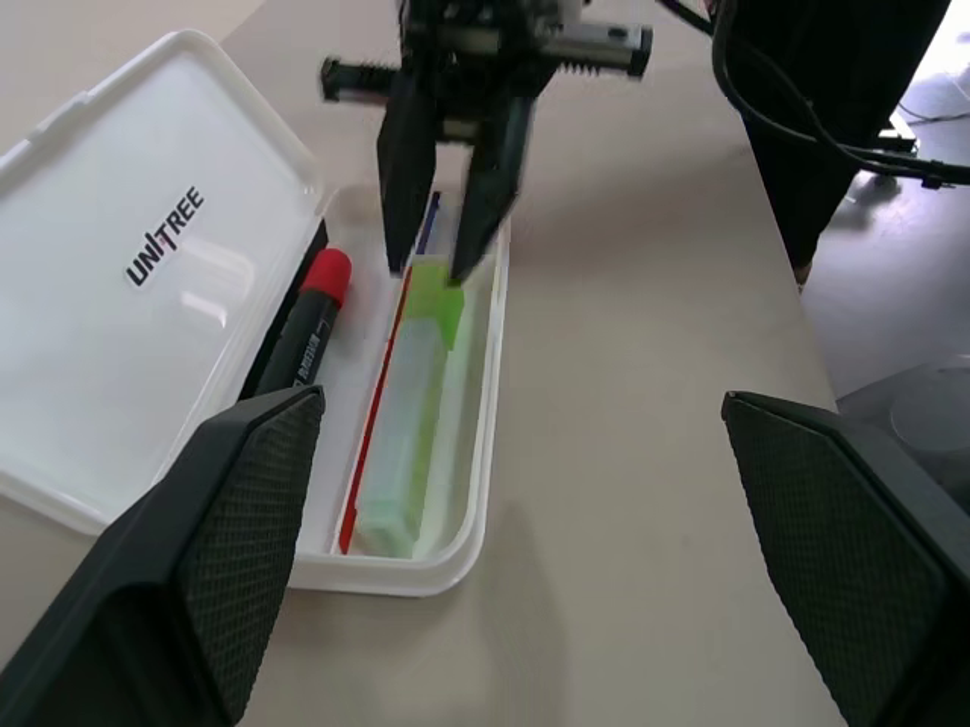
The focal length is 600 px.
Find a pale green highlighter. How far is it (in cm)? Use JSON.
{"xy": [406, 441], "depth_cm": 20.4}
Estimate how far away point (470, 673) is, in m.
0.160
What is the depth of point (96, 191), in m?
0.209
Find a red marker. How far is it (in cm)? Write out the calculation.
Pixel: (305, 326)
Edges: (288, 317), (329, 335)
Apparent size = √((329 - 288)² + (335 - 317)²) = 45 px
True size ≈ 1.9 cm
Distance = focal length · true size / apparent size = 600 · 1.9 / 45 = 25.3 cm
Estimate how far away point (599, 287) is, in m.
0.257
